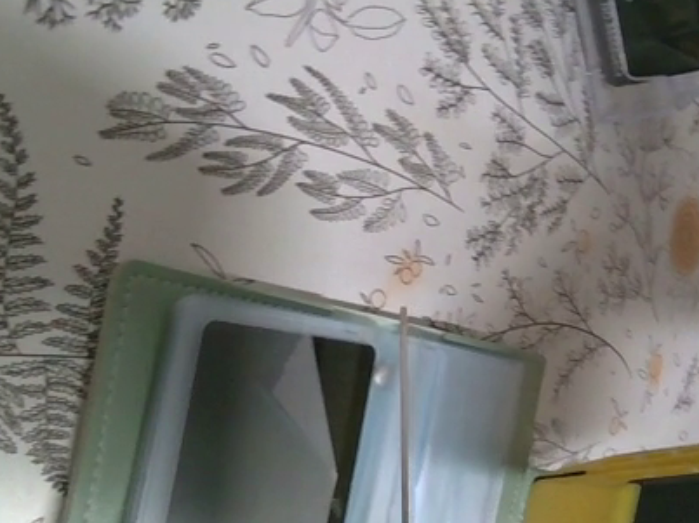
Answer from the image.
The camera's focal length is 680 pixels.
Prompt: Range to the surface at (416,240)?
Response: 0.20 meters

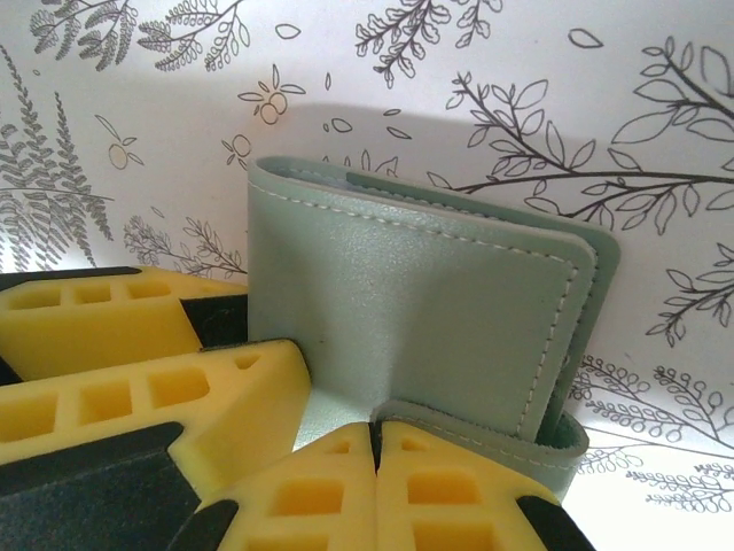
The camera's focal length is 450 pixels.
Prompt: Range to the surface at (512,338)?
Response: 0.08 meters

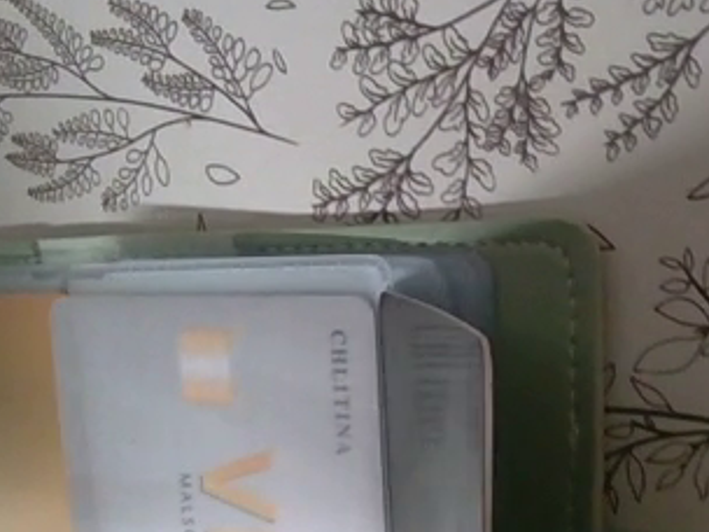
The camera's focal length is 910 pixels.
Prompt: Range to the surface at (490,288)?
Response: 0.12 meters

